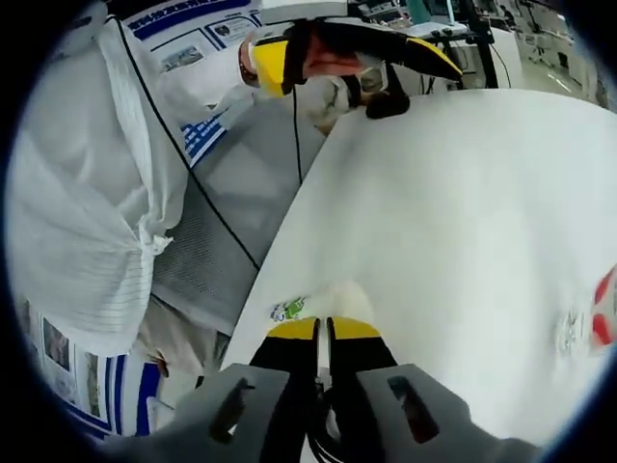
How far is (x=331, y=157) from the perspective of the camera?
0.37 m

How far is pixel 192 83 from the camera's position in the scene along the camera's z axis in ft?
0.60

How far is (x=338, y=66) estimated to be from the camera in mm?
154

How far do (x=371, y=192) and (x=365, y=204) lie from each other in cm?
2.0

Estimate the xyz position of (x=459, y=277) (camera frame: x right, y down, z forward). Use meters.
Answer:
(0.124, 0.046, 0.145)

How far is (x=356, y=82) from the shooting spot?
0.62 m

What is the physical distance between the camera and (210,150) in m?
0.30

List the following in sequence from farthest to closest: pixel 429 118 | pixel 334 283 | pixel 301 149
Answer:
pixel 301 149 → pixel 429 118 → pixel 334 283

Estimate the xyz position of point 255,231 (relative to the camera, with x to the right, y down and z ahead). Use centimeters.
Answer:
(-10.2, 1.1, 31.7)

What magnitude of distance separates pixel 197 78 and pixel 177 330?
0.36 metres

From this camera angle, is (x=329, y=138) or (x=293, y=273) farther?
(x=329, y=138)

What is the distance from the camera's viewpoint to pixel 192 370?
0.22 m

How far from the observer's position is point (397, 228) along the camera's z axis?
8.36 inches

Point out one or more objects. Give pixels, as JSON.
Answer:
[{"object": "cup", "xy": [333, 298]}, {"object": "black cord", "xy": [198, 182]}]

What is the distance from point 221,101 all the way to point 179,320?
32.5cm

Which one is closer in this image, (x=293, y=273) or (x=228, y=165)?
(x=293, y=273)

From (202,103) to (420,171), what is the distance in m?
0.32

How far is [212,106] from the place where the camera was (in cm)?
23.3
